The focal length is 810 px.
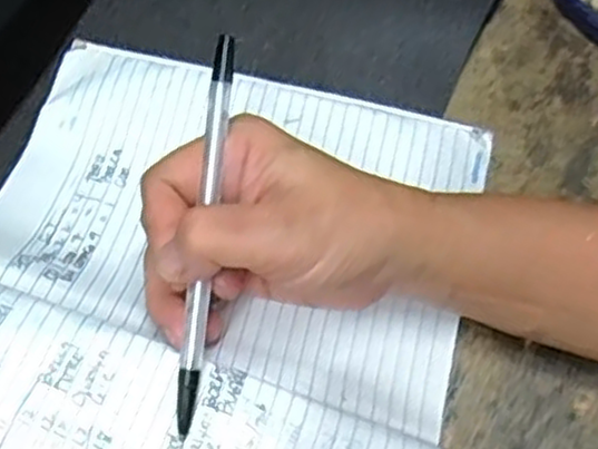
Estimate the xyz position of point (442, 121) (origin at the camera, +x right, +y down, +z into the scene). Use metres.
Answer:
(0.063, -0.045, 0.360)

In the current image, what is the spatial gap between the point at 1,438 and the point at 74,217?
0.343 ft

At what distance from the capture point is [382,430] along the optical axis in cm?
30.1

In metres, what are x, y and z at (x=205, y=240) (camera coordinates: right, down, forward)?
(-0.030, 0.005, 0.257)

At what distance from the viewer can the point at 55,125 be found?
1.177 ft

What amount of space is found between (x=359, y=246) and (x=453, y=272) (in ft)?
0.138

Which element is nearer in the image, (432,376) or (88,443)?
(88,443)

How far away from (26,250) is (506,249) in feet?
0.598

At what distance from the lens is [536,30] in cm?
39.1

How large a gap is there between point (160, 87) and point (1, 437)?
0.170 metres

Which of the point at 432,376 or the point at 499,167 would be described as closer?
the point at 432,376

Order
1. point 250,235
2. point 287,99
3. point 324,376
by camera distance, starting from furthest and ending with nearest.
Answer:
1. point 287,99
2. point 324,376
3. point 250,235

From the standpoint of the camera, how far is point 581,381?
32.5 cm

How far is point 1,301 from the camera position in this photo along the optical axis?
11.08 inches

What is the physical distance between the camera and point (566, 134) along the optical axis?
36.9cm

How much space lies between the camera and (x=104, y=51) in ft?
1.231

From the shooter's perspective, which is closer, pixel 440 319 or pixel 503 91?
pixel 440 319

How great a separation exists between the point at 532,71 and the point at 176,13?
0.551ft

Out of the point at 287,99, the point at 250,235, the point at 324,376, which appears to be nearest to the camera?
the point at 250,235

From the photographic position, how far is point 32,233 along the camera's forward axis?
32.6cm

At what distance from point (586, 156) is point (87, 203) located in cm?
21.9

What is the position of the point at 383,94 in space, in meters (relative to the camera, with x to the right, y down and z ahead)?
(0.038, -0.058, 0.365)

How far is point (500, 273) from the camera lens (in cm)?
29.3
